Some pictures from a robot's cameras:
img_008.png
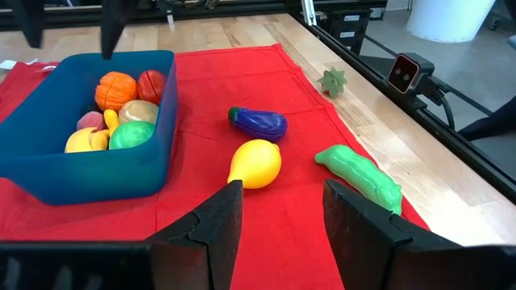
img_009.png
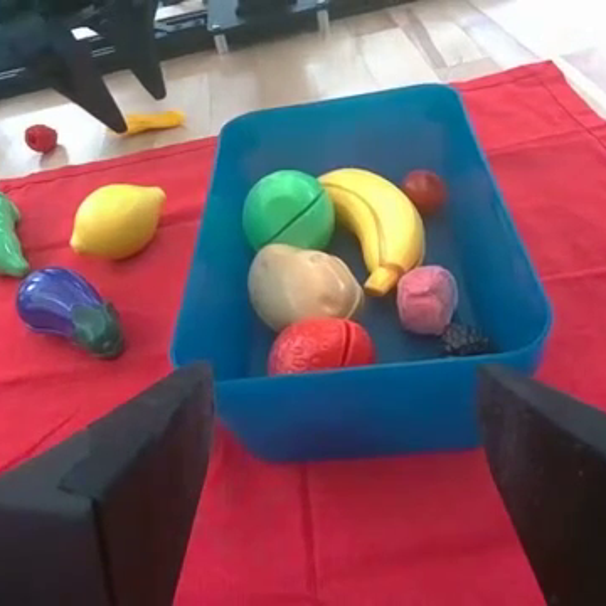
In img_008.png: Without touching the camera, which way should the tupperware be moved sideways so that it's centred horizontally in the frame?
right
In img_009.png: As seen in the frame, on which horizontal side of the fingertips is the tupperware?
right
